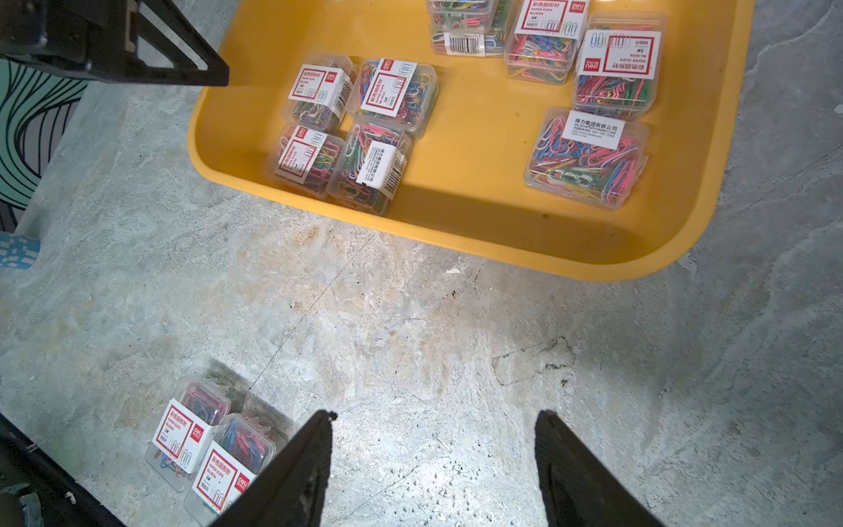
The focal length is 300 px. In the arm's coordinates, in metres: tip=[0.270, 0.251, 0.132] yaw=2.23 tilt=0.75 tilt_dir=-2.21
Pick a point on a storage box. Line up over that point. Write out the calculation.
Storage box: at (455, 219)
Going straight down, the gripper lands at: (473, 382)
Error right in the picture ~ -0.010 m
Error up in the picture ~ 0.116 m
Picture right, in the arm's axes = (cos(yaw), sin(yaw)) = (cos(2.23), sin(2.23)) = (-0.612, 0.790)
Picture up, in the arm's axes = (-sin(yaw), cos(yaw)) = (-0.790, -0.612)
Move = error right * picture right + error up * picture up = -0.010 * (-0.612, 0.790) + 0.116 * (-0.790, -0.612) = (-0.086, -0.079) m
Goal = tip + move = (0.270, 0.251) + (-0.086, -0.079) = (0.184, 0.172) m
Distance to move = sqrt((-0.086)**2 + (-0.079)**2) = 0.117 m
Lined up already (within 0.02 m)? 0.117 >= 0.02, so no
